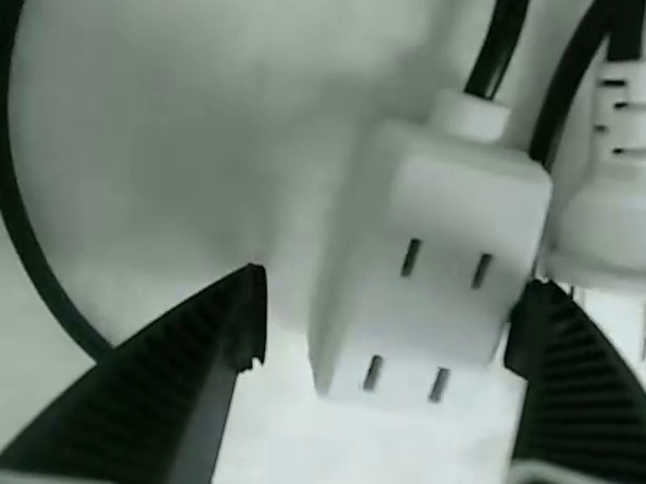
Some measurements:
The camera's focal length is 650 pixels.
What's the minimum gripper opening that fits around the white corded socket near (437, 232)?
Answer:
1.5 inches
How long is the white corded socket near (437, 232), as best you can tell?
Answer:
2.4 inches
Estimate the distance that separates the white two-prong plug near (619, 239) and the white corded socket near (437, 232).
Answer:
1.5 inches
